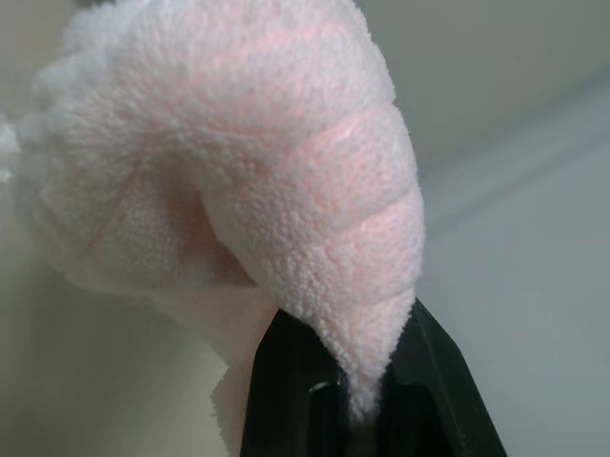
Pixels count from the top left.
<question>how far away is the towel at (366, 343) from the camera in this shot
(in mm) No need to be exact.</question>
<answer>61 mm.</answer>
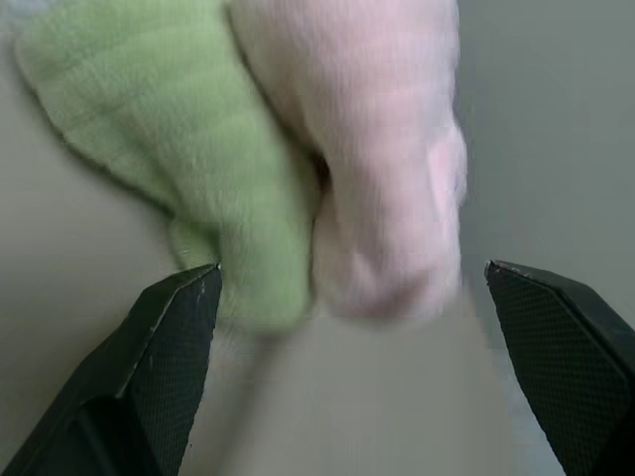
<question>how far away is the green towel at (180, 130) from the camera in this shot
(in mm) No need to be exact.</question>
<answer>98 mm.</answer>
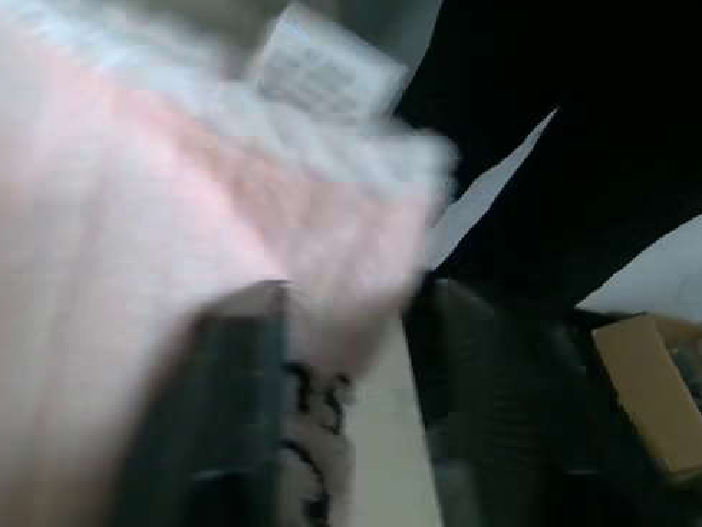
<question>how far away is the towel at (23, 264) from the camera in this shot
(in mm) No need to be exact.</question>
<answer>79 mm.</answer>
